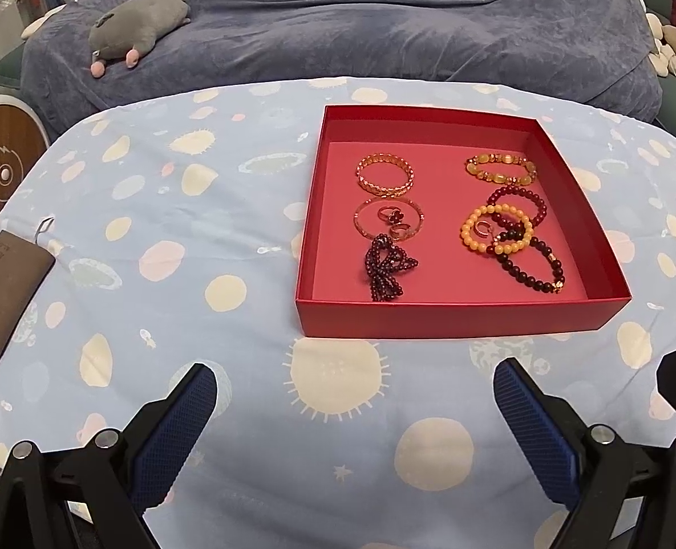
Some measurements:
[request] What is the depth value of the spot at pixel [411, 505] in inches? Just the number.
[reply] 6.9
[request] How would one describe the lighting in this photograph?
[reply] Bright and fairly even.
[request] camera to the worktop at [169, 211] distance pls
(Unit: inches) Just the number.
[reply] 12.9
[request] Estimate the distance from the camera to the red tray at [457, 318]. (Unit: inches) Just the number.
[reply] 8.5
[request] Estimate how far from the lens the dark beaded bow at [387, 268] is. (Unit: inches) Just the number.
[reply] 10.5
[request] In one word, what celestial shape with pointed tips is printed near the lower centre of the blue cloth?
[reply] Star
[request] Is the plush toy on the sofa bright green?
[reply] No, it is grey.
